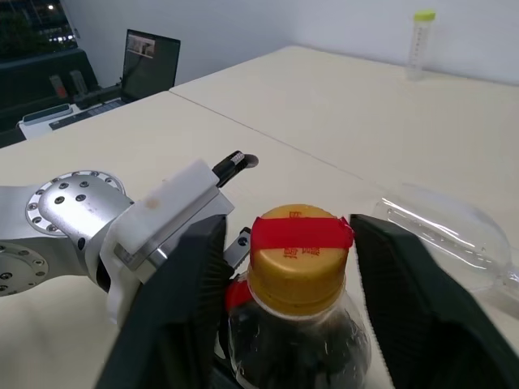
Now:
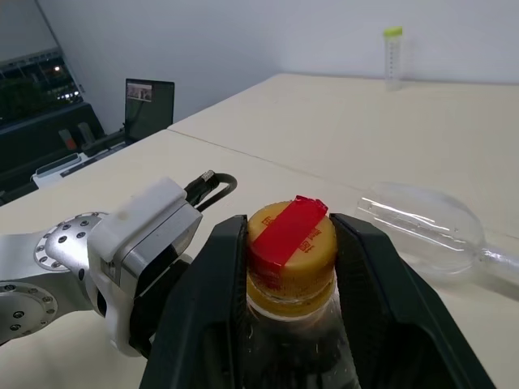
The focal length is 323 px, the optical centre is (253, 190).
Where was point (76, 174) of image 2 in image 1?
[68, 128]
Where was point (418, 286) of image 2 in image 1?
on the gripper
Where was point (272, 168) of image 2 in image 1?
[282, 148]
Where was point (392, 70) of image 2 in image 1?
[416, 58]
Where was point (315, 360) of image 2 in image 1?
moved
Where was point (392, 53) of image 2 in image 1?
[419, 40]
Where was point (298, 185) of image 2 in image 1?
[309, 171]
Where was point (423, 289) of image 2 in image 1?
on the gripper
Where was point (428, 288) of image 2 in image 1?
on the gripper
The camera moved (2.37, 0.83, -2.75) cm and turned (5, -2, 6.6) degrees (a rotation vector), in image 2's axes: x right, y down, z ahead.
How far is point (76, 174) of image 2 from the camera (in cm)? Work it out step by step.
Match in image 1: (68, 128)
Lens distortion: small
With the camera's turn undone = (68, 128) rotated by (-5, 2, -6.6) degrees = (80, 178)
Shift in x = 80 − 76 = 4 px, too small to triangulate
Depth by eye ≈ 65.0 cm
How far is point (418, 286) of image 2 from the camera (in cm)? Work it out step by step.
Match in image 1: it moves with the camera, so can't triangulate
Depth by eye ≈ 6.4 cm
